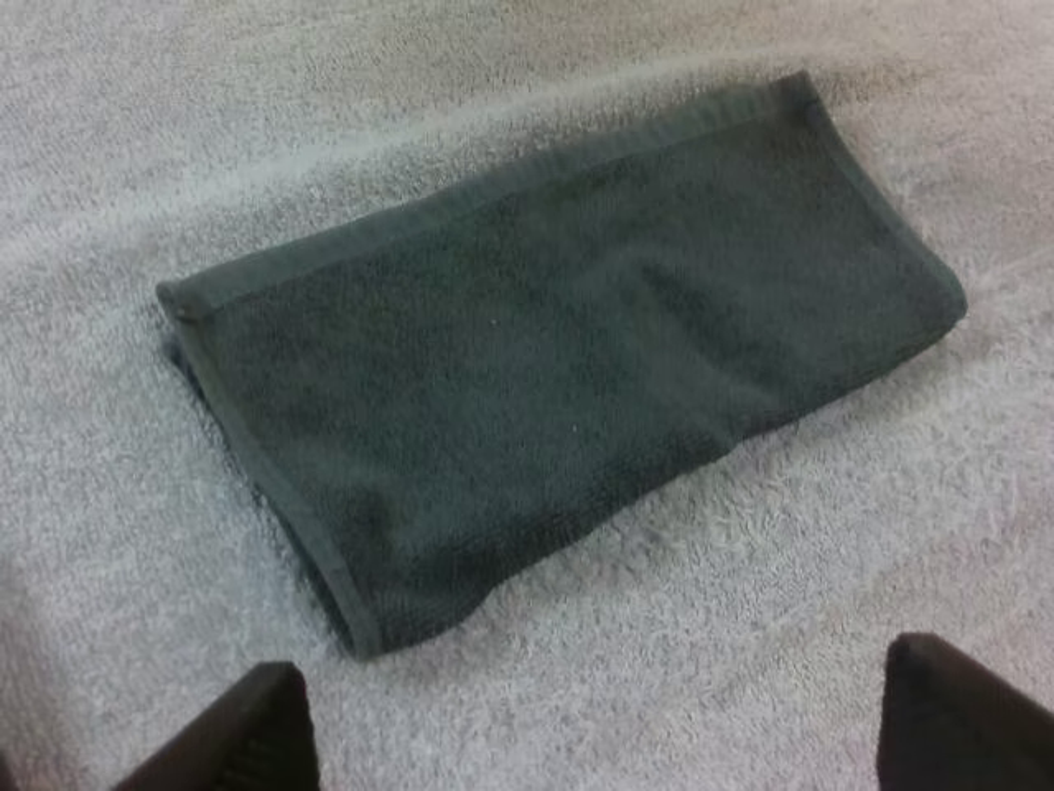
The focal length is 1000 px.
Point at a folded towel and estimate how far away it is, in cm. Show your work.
Pixel: (559, 355)
Edge pixels: (482, 170), (663, 481)
Size in pixels = √((663 − 482)² + (481 − 170)²) = 360 px
Actual size ≈ 13.1 cm
Distance = focal length × actual size ÷ size in pixels = 1000 × 13.1 ÷ 360 = 36.4 cm
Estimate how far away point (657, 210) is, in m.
0.384
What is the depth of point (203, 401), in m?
0.309
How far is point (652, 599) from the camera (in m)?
0.329
